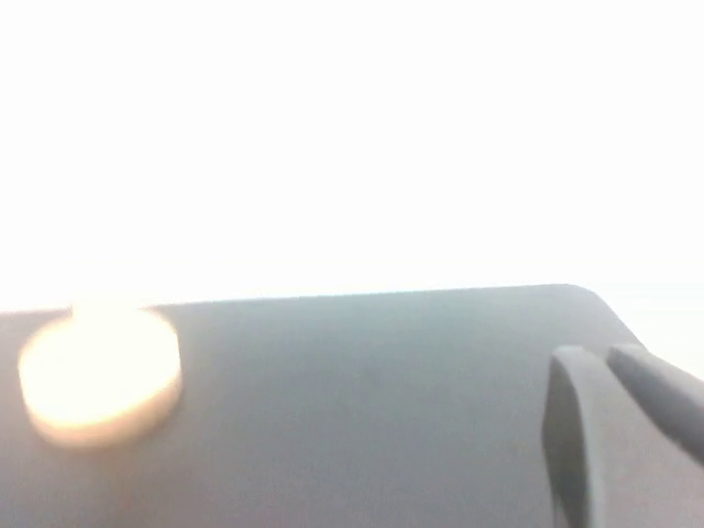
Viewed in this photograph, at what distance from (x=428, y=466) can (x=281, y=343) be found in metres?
0.20

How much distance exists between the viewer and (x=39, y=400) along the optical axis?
0.51 m

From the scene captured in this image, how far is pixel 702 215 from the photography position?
2.230 ft

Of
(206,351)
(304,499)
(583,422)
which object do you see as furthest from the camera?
(206,351)

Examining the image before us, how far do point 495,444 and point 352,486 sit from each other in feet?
0.35

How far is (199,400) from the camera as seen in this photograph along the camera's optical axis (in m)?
0.52

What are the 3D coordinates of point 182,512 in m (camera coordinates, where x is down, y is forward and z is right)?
(0.150, 0.418, -0.100)

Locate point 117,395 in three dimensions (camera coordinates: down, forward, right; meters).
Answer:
(0.096, 0.516, -0.174)

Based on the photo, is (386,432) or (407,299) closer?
(386,432)

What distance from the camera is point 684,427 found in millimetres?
86

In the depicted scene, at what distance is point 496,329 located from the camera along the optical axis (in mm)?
609

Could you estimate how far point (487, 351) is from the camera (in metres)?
0.58

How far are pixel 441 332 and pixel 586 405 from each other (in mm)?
517

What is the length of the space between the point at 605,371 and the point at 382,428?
1.288 feet

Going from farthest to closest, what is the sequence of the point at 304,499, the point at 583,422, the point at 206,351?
1. the point at 206,351
2. the point at 304,499
3. the point at 583,422

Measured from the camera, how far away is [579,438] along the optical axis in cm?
8.4

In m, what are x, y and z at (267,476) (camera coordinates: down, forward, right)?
(0.136, 0.442, -0.050)

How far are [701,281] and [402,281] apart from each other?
31.5cm

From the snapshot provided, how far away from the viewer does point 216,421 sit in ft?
1.63

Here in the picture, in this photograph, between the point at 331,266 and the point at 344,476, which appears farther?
the point at 331,266

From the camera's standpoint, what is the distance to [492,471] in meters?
0.44
